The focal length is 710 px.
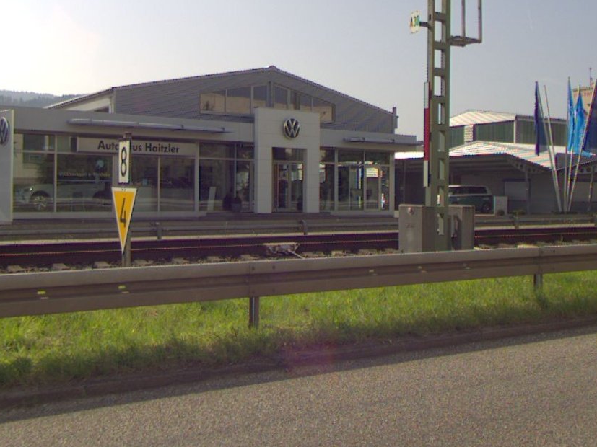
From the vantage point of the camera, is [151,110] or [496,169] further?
[496,169]

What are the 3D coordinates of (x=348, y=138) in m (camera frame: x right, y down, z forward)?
(2.33, -4.00, 34.81)

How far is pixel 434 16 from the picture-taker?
10.8 m

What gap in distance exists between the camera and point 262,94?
108 ft

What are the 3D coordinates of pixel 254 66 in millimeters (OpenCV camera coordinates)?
(-2062, -6975, 32486)

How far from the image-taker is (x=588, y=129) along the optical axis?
45253mm

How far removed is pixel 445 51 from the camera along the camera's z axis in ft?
35.8

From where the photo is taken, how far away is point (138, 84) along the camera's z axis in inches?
1132

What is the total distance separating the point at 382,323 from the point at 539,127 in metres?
41.5

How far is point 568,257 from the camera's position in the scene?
9114mm

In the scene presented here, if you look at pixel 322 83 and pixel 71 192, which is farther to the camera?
pixel 322 83

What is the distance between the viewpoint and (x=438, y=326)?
23.2 feet

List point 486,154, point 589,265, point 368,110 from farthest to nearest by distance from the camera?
1. point 486,154
2. point 368,110
3. point 589,265

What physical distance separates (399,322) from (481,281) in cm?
246

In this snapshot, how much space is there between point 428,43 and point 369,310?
518 cm

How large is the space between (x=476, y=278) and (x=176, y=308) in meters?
4.04

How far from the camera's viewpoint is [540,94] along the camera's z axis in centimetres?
4653

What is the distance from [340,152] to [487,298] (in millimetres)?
33620

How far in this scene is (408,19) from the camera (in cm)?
1062

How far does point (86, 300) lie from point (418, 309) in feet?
11.2

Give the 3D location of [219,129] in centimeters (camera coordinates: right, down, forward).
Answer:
(-339, -388, 3014)

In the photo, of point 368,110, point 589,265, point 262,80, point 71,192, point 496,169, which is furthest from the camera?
point 496,169

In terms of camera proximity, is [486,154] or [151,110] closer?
[151,110]
